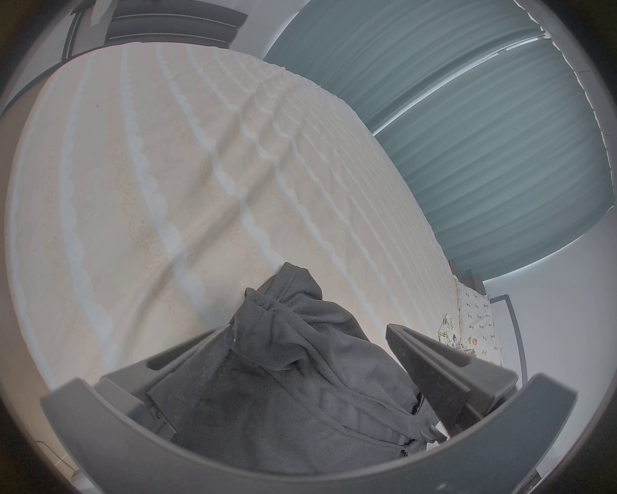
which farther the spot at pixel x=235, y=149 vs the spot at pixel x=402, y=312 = The spot at pixel x=402, y=312.
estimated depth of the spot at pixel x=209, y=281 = 12 centimeters.
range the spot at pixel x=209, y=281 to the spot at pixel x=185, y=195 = 8 centimeters.
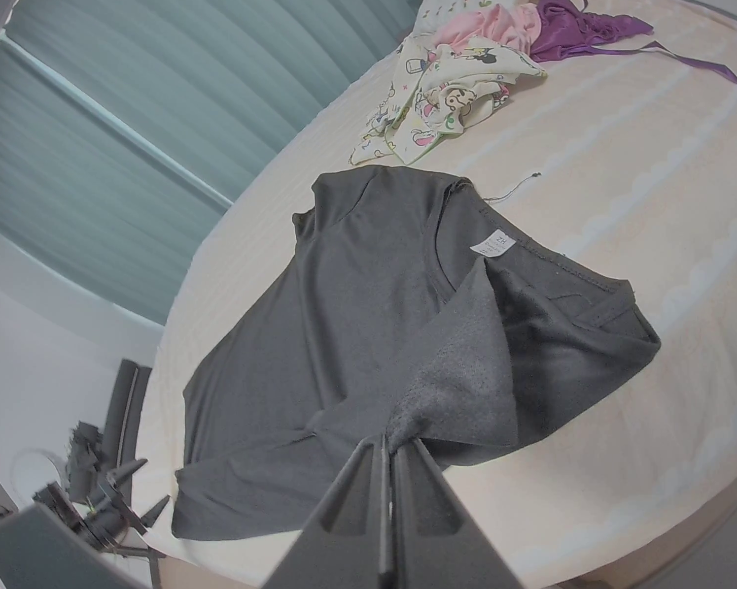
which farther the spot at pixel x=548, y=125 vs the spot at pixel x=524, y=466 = The spot at pixel x=548, y=125.
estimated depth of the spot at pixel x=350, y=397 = 20 centimeters.
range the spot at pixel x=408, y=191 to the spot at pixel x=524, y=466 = 28 centimeters.
